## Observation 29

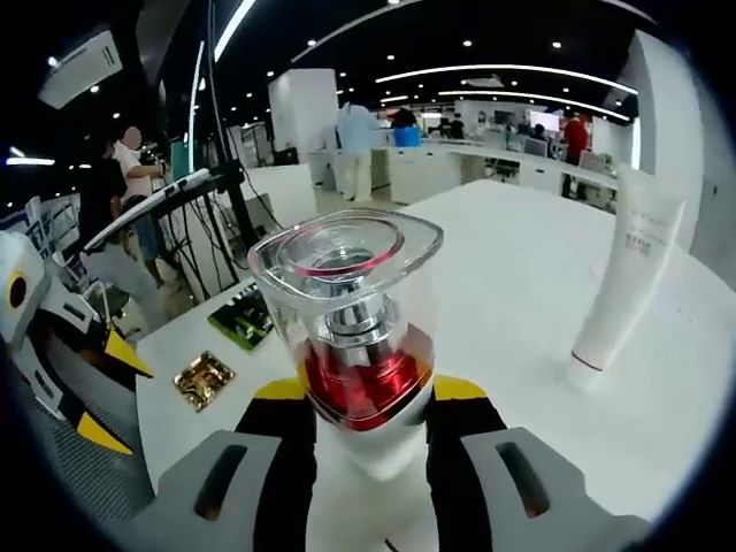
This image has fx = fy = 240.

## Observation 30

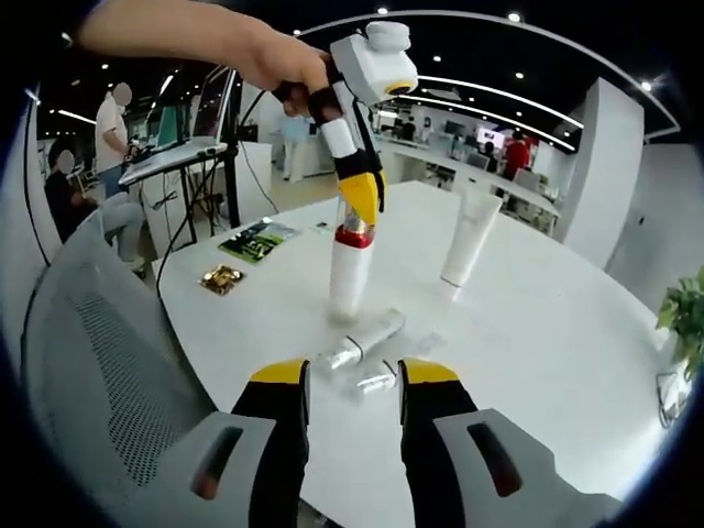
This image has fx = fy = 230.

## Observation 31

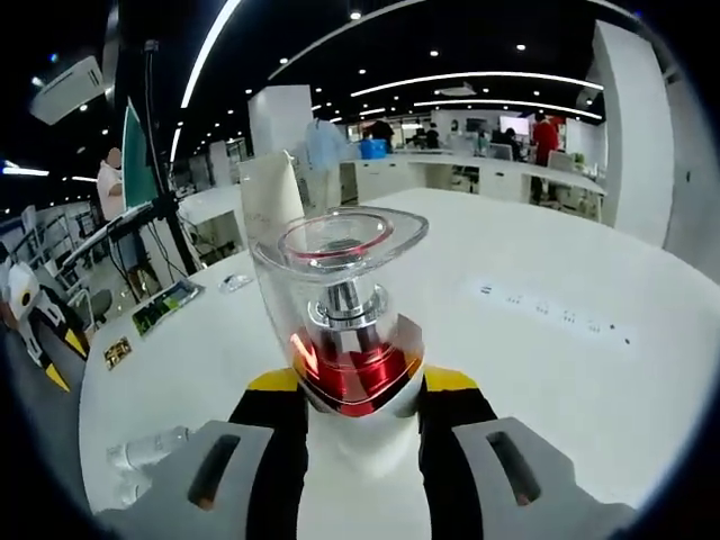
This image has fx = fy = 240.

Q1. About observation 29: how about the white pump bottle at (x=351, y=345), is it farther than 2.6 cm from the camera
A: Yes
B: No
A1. A

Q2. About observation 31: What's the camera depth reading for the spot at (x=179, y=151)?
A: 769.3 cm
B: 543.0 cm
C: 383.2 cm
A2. C

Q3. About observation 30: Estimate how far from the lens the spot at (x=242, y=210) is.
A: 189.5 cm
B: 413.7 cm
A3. A

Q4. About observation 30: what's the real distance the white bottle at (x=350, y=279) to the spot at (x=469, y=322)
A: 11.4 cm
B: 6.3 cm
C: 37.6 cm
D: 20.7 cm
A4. D

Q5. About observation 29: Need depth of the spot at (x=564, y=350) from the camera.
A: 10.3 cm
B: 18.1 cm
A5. B

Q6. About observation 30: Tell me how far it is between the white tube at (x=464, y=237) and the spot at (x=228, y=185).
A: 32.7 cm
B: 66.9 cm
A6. B

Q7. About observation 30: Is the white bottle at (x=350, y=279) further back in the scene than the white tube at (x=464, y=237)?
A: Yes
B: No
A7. B

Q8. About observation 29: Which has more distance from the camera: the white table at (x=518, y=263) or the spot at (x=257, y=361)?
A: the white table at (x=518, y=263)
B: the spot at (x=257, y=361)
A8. A

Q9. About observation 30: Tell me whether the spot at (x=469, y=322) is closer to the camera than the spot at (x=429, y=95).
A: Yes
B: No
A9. A

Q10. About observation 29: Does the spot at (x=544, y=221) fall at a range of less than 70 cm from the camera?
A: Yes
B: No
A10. A

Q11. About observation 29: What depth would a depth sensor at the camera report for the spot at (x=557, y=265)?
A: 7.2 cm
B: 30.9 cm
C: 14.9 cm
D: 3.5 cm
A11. B

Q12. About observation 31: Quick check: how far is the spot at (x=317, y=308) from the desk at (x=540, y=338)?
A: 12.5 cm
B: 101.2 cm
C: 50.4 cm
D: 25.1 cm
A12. D

